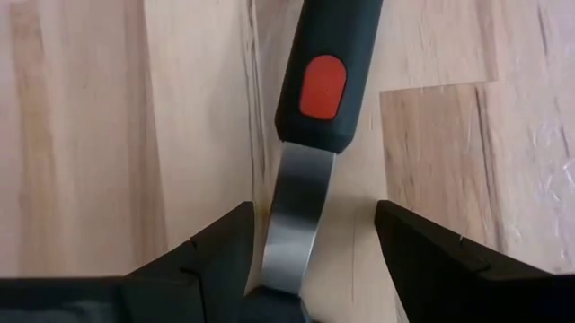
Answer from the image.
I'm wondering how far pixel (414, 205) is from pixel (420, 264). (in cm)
Approx. 3.7 centimetres.
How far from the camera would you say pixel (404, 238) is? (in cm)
Approx. 8.3 centimetres.
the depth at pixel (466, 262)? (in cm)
Approx. 6.1 centimetres.
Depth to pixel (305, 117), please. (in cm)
Approx. 8.9 centimetres.
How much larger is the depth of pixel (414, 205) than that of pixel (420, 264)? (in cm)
Approx. 3.3 centimetres.
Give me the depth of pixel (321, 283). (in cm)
Approx. 11.2 centimetres.
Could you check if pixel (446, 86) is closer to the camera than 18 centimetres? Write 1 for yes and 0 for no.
1
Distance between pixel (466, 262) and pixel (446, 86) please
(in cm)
Approx. 7.1 centimetres.
